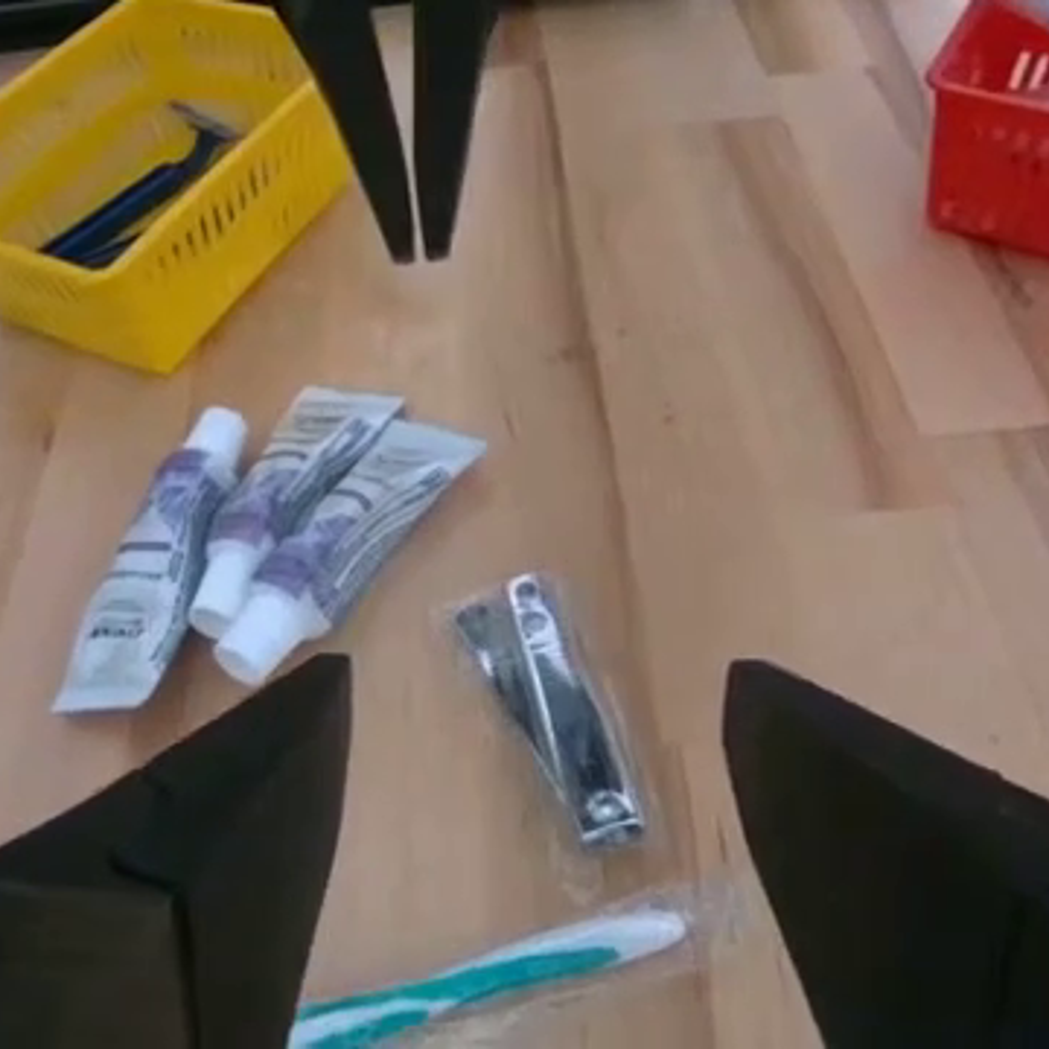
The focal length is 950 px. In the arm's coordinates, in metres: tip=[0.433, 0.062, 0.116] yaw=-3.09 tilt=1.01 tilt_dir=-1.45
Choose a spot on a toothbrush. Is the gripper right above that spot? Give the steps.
Toothbrush: at (476, 980)
Where the gripper would land: (574, 944)
Offset right in the picture ≈ -0.021 m
Offset up in the picture ≈ -0.007 m
Picture right, in the arm's axes = (cos(yaw), sin(yaw)) = (cos(-3.09), sin(-3.09)) = (-0.999, -0.052)
Picture up, in the arm's axes = (-sin(yaw), cos(yaw)) = (0.052, -0.999)
Move = offset right × picture right + offset up × picture up = -0.021 × (-0.999, -0.052) + (-0.007) × (0.052, -0.999) = (0.021, 0.008) m
Goal = tip + move = (0.433, 0.062) + (0.021, 0.008) = (0.454, 0.070) m
Distance to move = √(0.021² + 0.008²) = 0.022 m
Lined up (within 0.02 m)? 0.022 ≥ 0.02, so no
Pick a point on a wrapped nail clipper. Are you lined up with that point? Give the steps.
Wrapped nail clipper: at (552, 715)
Where the gripper would land: (574, 944)
Offset right in the picture ≈ -0.002 m
Offset up in the picture ≈ 0.055 m
Picture right, in the arm's axes = (cos(yaw), sin(yaw)) = (cos(-3.09), sin(-3.09)) = (-0.999, -0.052)
Picture up, in the arm's axes = (-sin(yaw), cos(yaw)) = (0.052, -0.999)
Move = offset right × picture right + offset up × picture up = -0.002 × (-0.999, -0.052) + 0.055 × (0.052, -0.999) = (0.005, -0.055) m
Goal = tip + move = (0.433, 0.062) + (0.005, -0.055) = (0.438, 0.007) m
Distance to move = √(0.005² + (-0.055)²) = 0.055 m
Lined up (within 0.02 m)? 0.055 ≥ 0.02, so no
